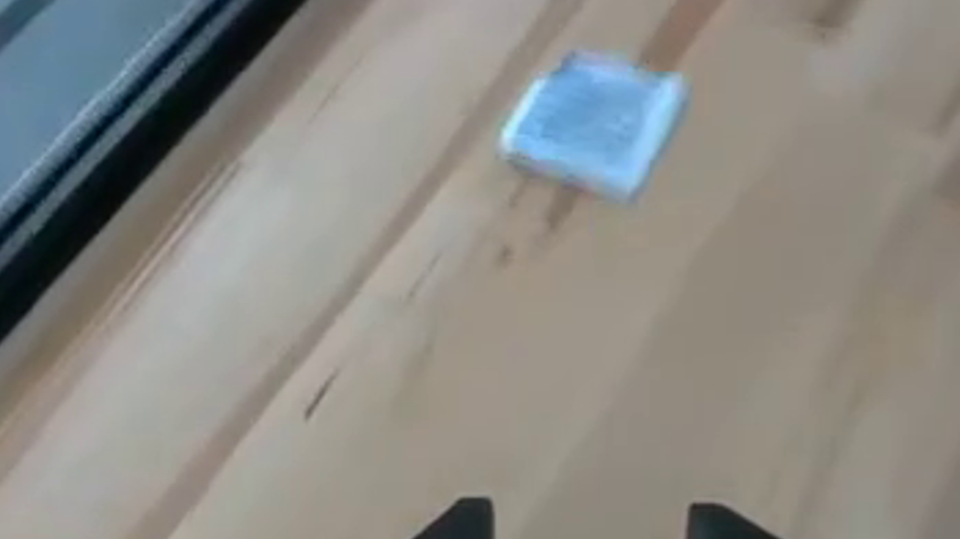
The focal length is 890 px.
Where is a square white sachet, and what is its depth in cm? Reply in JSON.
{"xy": [592, 119], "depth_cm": 30.4}
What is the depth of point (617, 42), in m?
0.319
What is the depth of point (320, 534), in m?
0.257
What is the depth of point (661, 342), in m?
0.269
